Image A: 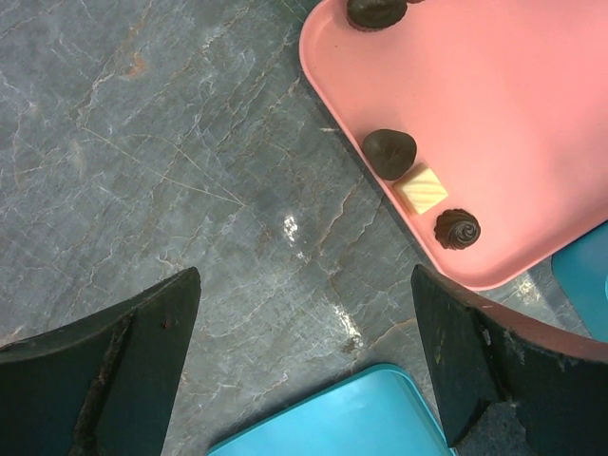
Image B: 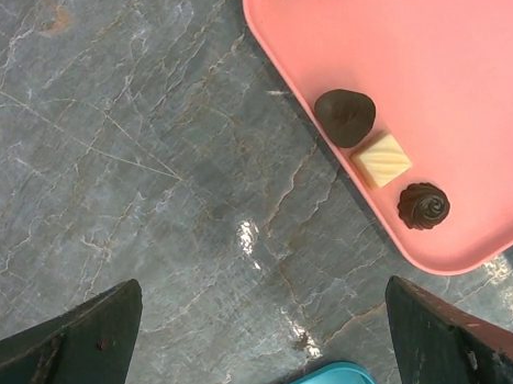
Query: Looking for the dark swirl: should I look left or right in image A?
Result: right
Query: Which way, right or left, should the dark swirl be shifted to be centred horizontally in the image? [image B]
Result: left
